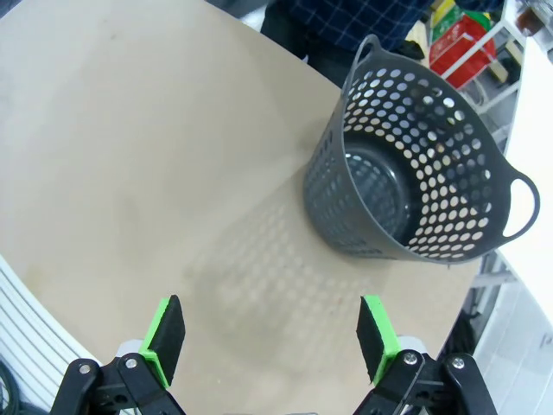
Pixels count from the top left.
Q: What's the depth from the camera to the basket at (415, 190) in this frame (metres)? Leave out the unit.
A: 0.493
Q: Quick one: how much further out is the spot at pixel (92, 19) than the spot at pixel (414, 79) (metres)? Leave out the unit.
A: 0.126
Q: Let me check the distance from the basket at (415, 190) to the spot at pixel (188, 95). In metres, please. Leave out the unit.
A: 0.406
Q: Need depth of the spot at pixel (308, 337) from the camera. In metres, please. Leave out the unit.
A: 0.430
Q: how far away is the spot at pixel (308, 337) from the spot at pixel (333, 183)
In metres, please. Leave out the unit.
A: 0.238
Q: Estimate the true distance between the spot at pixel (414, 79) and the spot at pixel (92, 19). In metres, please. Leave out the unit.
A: 0.600
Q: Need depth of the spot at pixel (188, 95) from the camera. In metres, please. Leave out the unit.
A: 0.469
